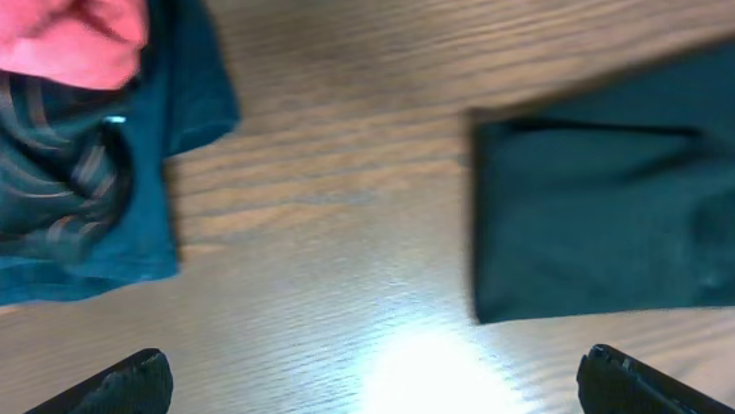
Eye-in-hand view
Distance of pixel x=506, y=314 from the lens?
291 mm
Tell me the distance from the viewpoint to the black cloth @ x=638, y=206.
297 mm
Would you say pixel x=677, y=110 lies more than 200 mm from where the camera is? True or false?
True
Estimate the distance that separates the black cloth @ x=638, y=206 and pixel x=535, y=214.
76 mm
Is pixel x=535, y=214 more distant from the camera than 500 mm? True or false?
False
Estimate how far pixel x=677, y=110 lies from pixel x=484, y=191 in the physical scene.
153 mm
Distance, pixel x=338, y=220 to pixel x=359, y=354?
91 mm
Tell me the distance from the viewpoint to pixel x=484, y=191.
293 mm
